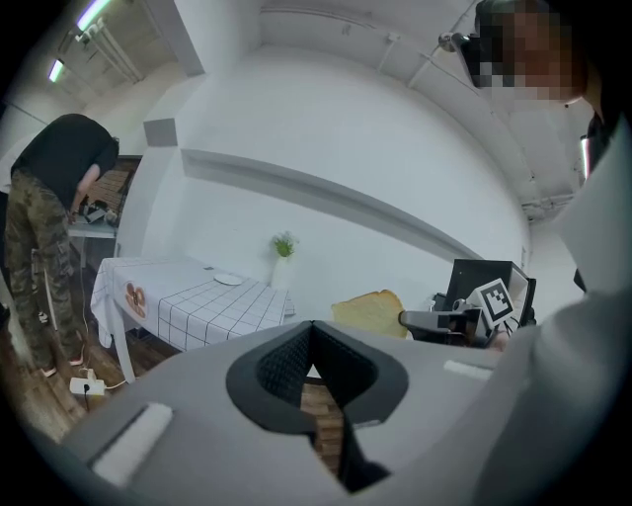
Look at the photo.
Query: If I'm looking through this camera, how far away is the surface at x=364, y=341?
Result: 76 mm
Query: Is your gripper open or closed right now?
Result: Closed, with the fingertips together
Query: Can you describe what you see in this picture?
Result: I see a white-walled room with a table covered in a checked cloth, a vase of greenery, a slice of bread held by another gripper, a person bending over at the left and another person at the upper right.
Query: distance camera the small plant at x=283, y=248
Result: 866 mm
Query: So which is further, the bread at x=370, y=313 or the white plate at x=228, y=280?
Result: the white plate
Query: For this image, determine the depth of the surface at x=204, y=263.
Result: 880 mm
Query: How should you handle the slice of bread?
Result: Grip it lightly by the edge so that it doesn't get squashed or torn.
